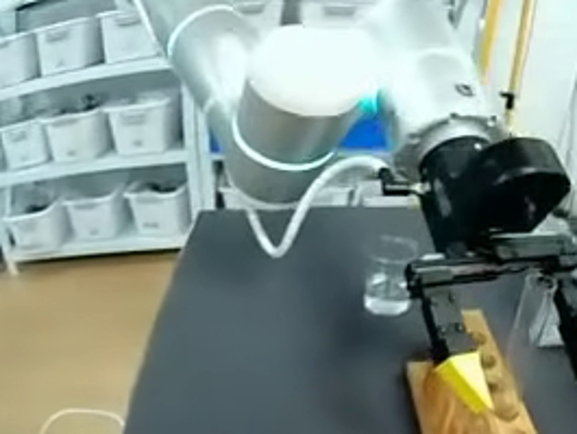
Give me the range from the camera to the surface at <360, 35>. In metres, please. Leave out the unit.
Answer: 0.388
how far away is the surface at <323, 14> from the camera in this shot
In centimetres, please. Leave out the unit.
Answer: 167.4
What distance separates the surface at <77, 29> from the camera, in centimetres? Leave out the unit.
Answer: 178.3
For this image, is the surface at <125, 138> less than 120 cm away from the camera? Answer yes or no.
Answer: no
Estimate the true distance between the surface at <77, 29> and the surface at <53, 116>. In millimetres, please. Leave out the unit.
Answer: 398
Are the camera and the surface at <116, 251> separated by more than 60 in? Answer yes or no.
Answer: yes
